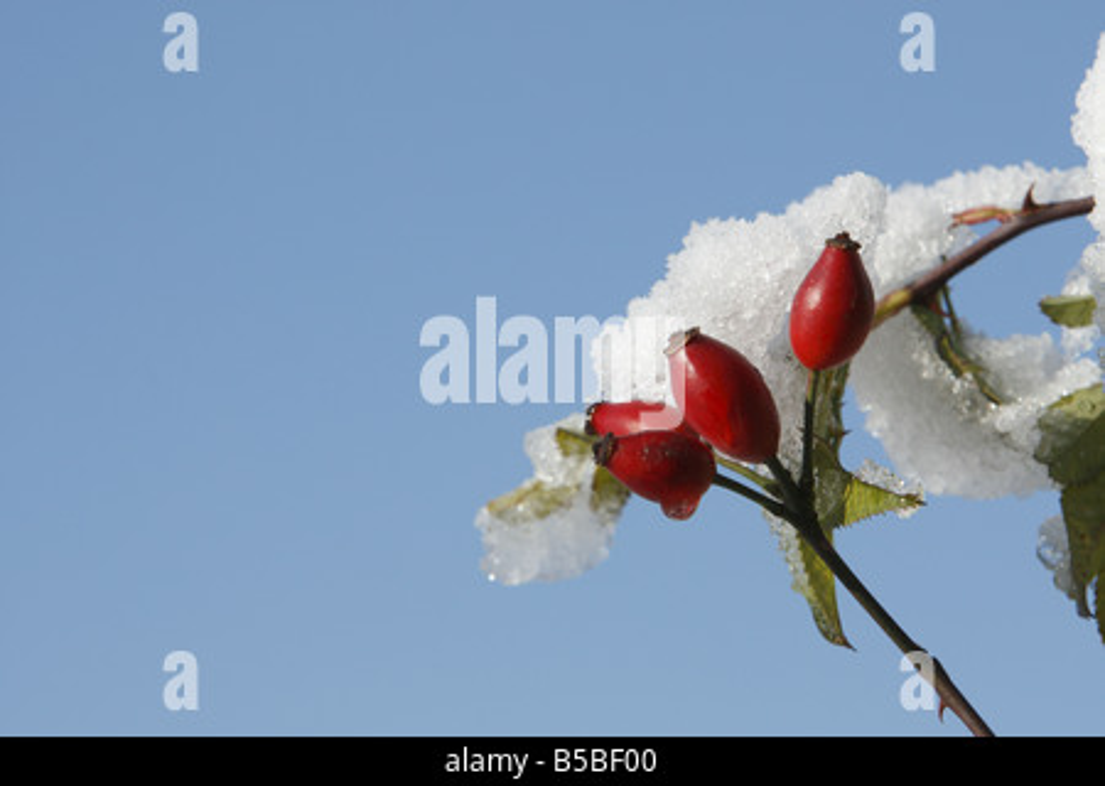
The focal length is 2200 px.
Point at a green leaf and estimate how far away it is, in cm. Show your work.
Pixel: (836, 504)
Edge pixels: (826, 639), (845, 367)
Size in the image = √((845 - 826)² + (639 - 367)²) = 273 px
Real size ≈ 3.9 cm
Distance from the camera = focal length × real size / size in the image = 2200 × 3.9 / 273 = 31.4 cm
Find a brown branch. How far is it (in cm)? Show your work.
Pixel: (978, 251)
Edge pixels: (875, 313), (1091, 197)
Size in the image = √((1091 - 875)² + (313 - 197)²) = 245 px
Real size ≈ 3.9 cm
Distance from the camera = focal length × real size / size in the image = 2200 × 3.9 / 245 = 35.0 cm
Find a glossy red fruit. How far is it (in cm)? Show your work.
Pixel: (833, 308)
Edge pixels: (818, 369), (845, 232)
Size in the image = √((845 - 818)² + (369 - 232)²) = 140 px
Real size ≈ 1.9 cm
Distance from the camera = focal length × real size / size in the image = 2200 × 1.9 / 140 = 29.9 cm
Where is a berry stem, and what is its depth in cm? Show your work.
Pixel: (858, 590)
Edge pixels: (767, 463), (988, 735)
Size in the image = √((988 - 767)² + (735 - 463)²) = 350 px
Real size ≈ 4.9 cm
Distance from the camera = focal length × real size / size in the image = 2200 × 4.9 / 350 = 30.8 cm
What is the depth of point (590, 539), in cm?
32.1
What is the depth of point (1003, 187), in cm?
36.3
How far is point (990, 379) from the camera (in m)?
0.350
